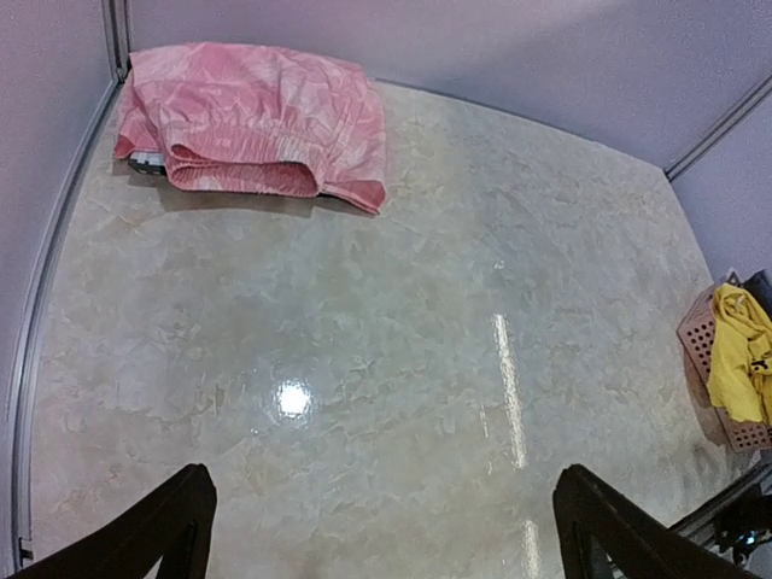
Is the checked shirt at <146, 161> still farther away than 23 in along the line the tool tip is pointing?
No.
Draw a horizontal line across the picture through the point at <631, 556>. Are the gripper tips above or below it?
Above.
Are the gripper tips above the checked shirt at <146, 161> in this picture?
No.
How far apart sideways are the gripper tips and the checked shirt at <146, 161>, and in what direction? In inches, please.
Left by 9.7 in.
